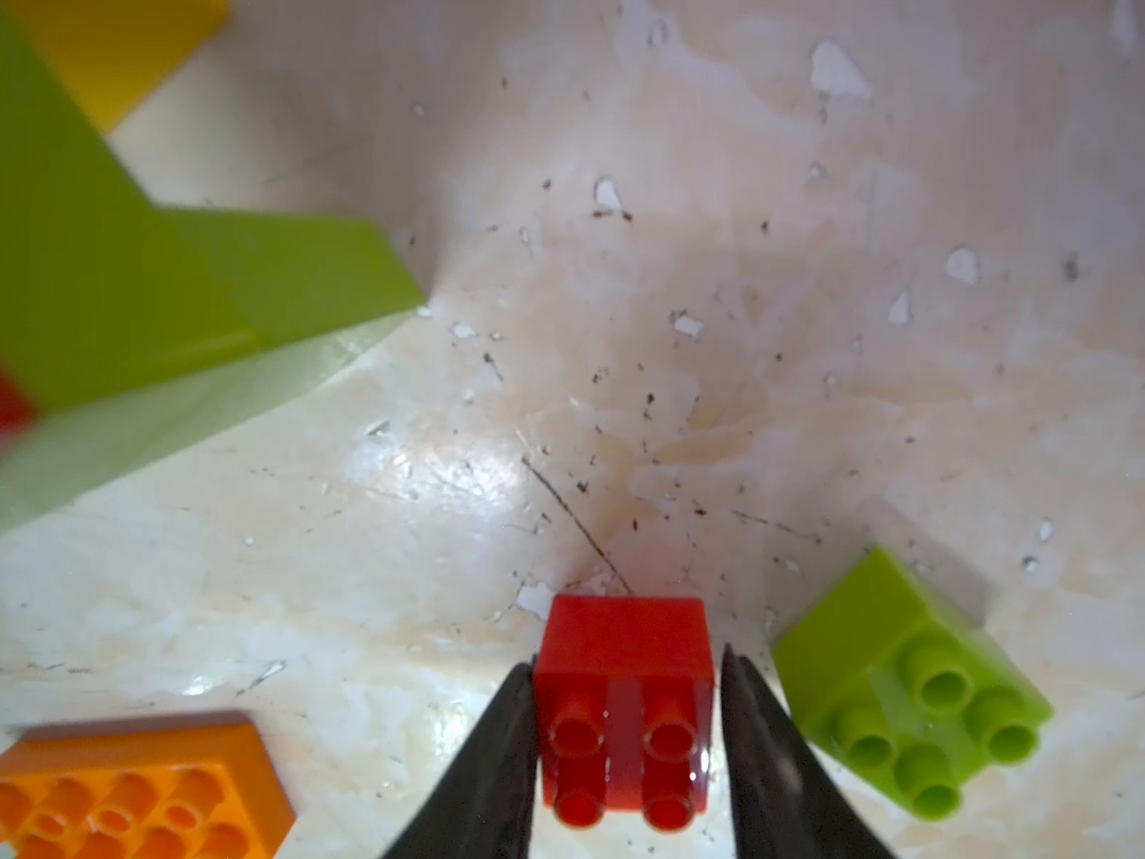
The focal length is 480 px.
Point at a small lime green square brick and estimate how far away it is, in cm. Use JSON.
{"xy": [905, 693], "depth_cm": 8.1}
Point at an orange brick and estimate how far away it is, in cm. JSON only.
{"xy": [161, 794], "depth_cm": 10.9}
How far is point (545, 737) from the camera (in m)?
0.085
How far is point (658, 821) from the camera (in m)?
0.087
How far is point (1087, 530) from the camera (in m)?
0.093
